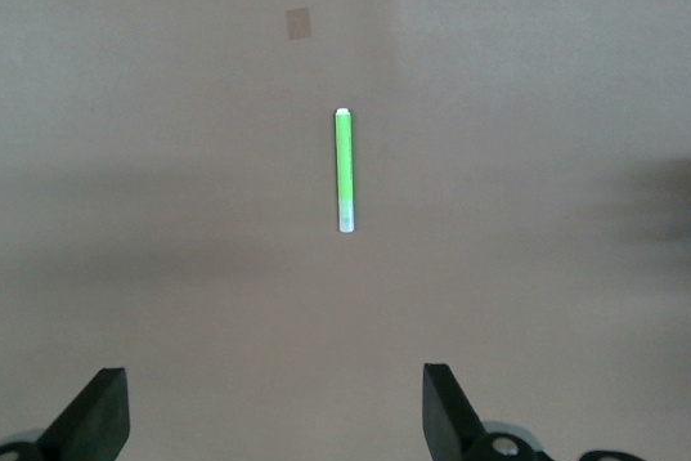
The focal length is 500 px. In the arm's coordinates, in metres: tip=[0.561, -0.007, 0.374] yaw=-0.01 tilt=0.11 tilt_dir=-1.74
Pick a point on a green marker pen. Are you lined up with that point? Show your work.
Green marker pen: at (344, 170)
Going straight down, the gripper lands at: (305, 174)
Offset right in the picture ≈ 0.042 m
Offset up in the picture ≈ 0.004 m
Picture right, in the arm's axes = (cos(yaw), sin(yaw)) = (cos(-0.01), sin(-0.01)) = (1.000, -0.010)
Picture up, in the arm's axes = (-sin(yaw), cos(yaw)) = (0.010, 1.000)
Move = offset right × picture right + offset up × picture up = 0.042 × (1.000, -0.010) + 0.004 × (0.010, 1.000) = (0.042, 0.004) m
Target = tip + move = (0.561, -0.007) + (0.042, 0.004) = (0.603, -0.003) m
Length of the move = √(0.042² + 0.004²) = 0.042 m
Lined up (within 0.02 m)? 0.042 ≥ 0.02, so no
